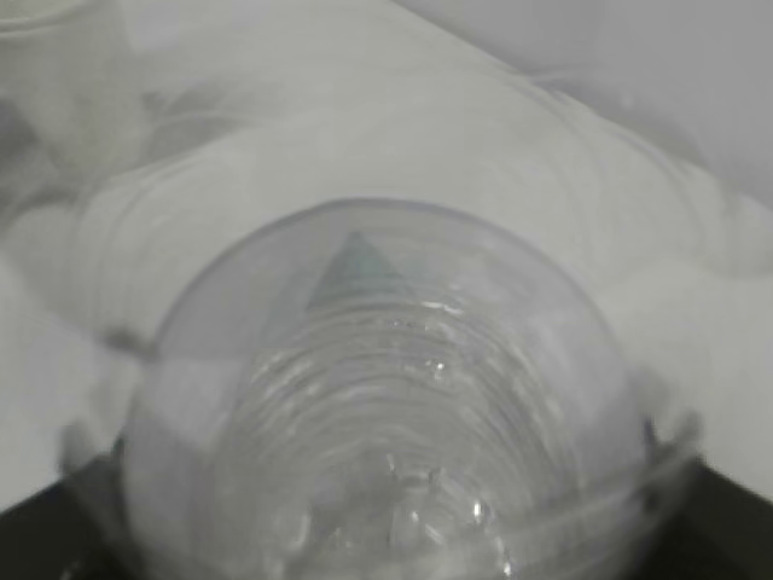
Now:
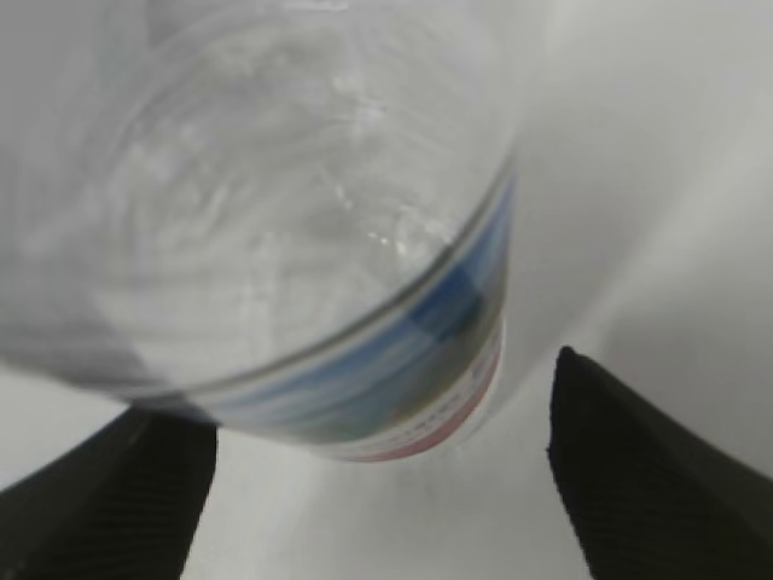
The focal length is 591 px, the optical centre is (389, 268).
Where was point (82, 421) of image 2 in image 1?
out of view
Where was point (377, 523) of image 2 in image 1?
out of view
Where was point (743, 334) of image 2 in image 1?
out of view
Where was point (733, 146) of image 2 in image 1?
out of view
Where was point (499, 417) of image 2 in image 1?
out of view
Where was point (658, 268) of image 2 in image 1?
out of view
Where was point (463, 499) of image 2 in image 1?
out of view
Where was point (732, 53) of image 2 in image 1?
out of view
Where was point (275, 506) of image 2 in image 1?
out of view
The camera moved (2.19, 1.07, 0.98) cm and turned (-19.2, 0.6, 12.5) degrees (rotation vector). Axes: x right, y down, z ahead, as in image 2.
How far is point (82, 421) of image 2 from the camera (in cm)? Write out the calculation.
Same point in image 1: out of view, so can't triangulate
Depth by eye ≈ 17.9 cm
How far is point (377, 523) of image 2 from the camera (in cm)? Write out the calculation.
Same point in image 1: out of view, so can't triangulate
Depth by eye ≈ 15.6 cm
